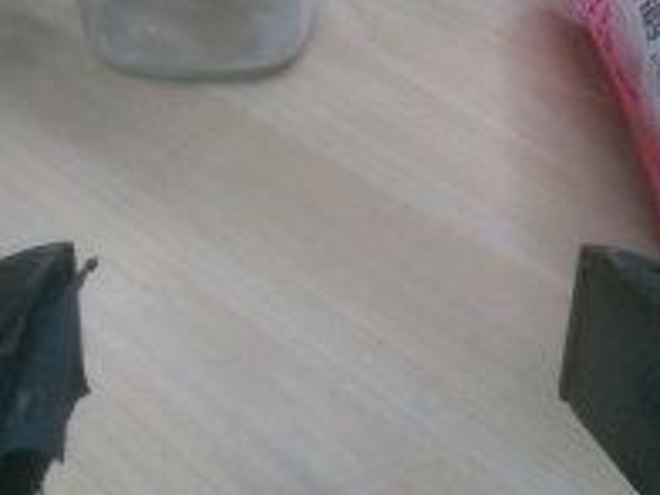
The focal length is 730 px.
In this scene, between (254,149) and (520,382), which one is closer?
(520,382)

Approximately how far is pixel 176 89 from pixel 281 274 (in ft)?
0.246

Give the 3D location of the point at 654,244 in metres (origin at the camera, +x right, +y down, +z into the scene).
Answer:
(0.083, -0.001, 0.197)

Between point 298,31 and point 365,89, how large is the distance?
0.029 metres

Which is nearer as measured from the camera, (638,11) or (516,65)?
(638,11)

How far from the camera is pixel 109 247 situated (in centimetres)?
18.4

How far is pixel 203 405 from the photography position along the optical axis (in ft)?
0.528

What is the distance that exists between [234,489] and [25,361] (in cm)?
8.5

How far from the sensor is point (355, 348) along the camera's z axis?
173 mm

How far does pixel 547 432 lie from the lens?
0.538ft

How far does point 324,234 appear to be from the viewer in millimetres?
192

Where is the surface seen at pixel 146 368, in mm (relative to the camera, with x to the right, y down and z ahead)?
(-42, 28, 165)

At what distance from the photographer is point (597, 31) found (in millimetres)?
217

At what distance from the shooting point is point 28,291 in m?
0.080

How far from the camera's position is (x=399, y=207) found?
0.199m

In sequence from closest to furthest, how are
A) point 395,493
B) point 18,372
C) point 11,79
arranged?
point 18,372 < point 395,493 < point 11,79

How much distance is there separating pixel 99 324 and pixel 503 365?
0.095 metres

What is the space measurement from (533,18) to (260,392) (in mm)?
164

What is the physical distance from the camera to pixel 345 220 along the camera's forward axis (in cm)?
19.5

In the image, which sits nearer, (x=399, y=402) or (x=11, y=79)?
(x=399, y=402)

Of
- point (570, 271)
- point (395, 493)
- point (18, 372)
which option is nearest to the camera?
point (18, 372)

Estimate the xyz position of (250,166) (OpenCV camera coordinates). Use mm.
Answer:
(-23, -23, 204)
